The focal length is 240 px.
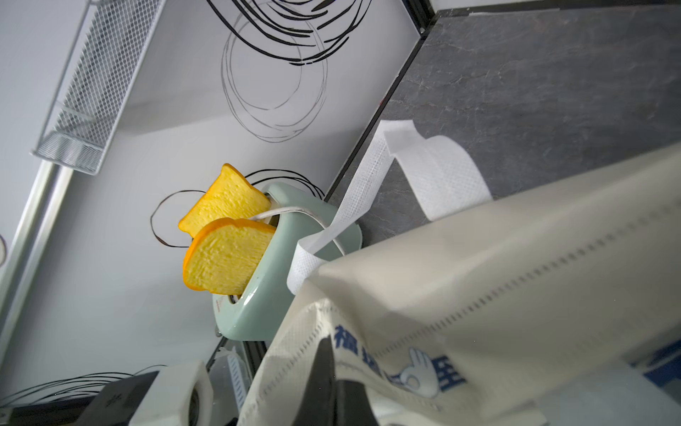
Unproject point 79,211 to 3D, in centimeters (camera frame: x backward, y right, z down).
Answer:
(-36.3, -38.7, 0.0)

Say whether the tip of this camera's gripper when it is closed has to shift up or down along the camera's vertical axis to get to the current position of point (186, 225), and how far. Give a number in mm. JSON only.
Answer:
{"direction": "up", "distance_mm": 32}

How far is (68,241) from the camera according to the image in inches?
14.63

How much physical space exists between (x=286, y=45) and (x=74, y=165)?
330 mm

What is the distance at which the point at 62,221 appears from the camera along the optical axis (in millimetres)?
357

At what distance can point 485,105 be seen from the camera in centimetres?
33.8

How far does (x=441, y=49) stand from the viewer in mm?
418

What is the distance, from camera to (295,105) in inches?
18.05

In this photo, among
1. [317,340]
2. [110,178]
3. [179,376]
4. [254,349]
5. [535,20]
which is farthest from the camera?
[254,349]

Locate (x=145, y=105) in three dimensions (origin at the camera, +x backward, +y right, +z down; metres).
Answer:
(-0.349, -0.275, -0.145)

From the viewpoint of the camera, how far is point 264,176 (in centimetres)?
49.0

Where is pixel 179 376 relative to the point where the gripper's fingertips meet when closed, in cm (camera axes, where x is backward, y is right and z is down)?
(-1.9, -7.5, 2.3)

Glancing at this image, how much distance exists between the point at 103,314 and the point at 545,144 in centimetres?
74.8

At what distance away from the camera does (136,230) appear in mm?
415

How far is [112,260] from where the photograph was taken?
0.416 meters

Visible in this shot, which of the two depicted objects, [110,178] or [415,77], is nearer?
[110,178]

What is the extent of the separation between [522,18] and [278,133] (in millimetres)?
413

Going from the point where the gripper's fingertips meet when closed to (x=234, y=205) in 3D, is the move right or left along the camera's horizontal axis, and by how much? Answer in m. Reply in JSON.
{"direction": "left", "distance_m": 0.144}

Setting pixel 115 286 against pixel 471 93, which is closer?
pixel 471 93

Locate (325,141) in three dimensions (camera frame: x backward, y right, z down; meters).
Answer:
(-0.522, -0.018, -0.145)

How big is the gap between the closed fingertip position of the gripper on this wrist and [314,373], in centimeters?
2.4

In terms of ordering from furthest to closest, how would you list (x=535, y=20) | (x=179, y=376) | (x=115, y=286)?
(x=115, y=286), (x=535, y=20), (x=179, y=376)

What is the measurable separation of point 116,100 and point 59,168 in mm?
116

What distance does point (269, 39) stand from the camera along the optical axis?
0.388 meters

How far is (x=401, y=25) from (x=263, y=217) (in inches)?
18.27

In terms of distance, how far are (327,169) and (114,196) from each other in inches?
15.11

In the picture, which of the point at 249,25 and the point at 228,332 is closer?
the point at 228,332
